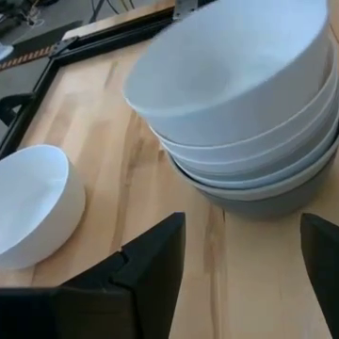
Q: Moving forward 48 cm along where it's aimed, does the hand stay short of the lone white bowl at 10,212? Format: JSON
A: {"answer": false}
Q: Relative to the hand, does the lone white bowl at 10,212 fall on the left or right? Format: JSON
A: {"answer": "left"}
